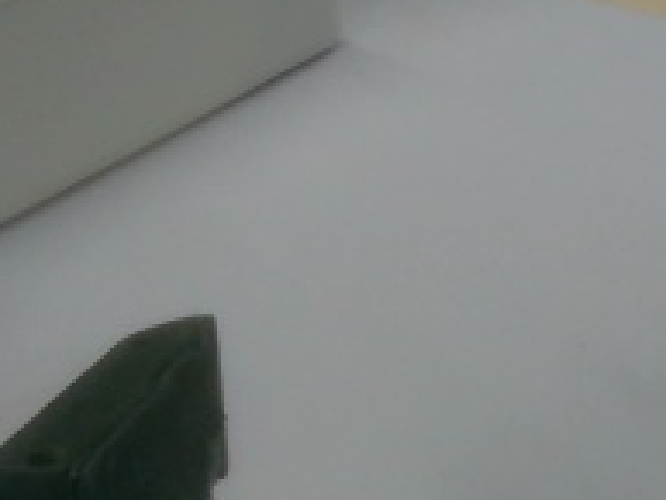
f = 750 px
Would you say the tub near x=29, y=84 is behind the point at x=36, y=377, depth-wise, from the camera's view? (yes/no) yes
